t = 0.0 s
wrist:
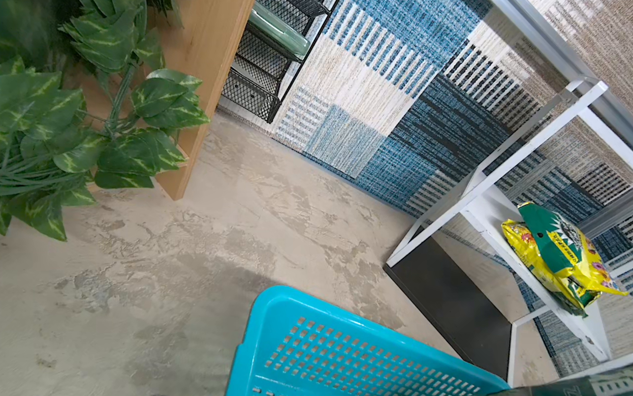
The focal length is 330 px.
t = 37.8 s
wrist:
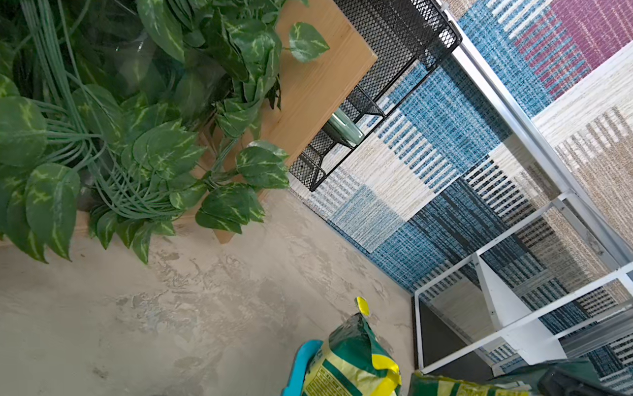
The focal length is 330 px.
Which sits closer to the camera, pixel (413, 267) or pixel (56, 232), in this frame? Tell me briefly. Pixel (56, 232).
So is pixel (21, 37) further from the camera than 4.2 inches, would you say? Yep.
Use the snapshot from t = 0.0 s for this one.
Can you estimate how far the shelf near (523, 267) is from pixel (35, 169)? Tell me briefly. I get 20.8 inches.
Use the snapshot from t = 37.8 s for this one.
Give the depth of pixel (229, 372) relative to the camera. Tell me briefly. About 13.8 inches.
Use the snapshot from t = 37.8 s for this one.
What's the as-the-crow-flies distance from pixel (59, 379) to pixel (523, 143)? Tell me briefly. Around 28.3 inches, point to point.
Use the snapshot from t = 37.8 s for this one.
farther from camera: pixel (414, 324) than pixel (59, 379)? Yep.
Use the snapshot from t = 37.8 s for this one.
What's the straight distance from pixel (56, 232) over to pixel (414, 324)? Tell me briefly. My estimate is 25.6 inches.
